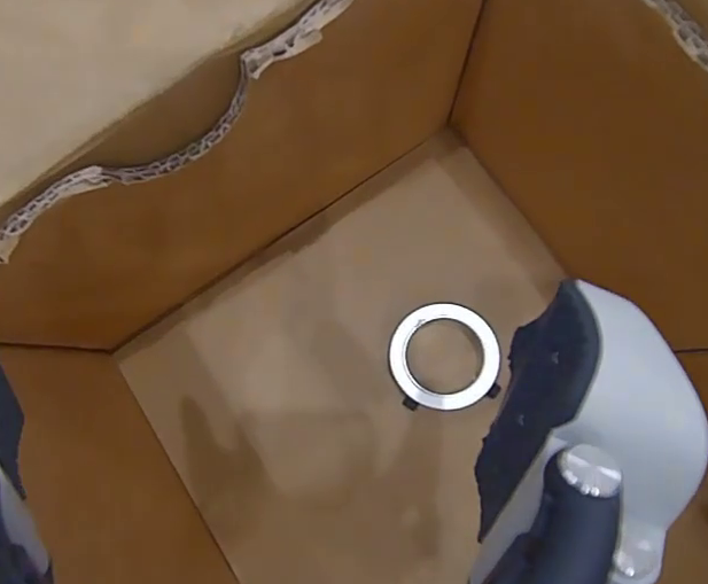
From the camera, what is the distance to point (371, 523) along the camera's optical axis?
0.264m

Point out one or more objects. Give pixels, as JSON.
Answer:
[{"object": "metal ring", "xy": [443, 355]}]

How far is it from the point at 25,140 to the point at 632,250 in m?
0.208

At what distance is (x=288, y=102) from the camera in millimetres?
173

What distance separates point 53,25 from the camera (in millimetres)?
137

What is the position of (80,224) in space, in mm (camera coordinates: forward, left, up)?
(157, 84, 21)

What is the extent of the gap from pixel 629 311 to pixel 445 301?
0.581 feet

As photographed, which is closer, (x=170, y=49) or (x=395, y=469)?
(x=170, y=49)

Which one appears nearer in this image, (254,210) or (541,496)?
(541,496)

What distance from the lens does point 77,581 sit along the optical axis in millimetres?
162

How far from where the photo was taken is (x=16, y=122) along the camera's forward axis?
135mm

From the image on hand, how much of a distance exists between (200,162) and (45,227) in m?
0.051

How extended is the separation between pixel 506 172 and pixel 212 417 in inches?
7.43

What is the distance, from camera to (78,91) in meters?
0.135

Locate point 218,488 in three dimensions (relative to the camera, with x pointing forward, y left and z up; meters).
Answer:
(0.269, 0.070, -0.100)

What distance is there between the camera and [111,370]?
0.889 ft

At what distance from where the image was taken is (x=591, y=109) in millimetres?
181

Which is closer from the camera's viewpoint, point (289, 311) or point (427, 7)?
point (427, 7)
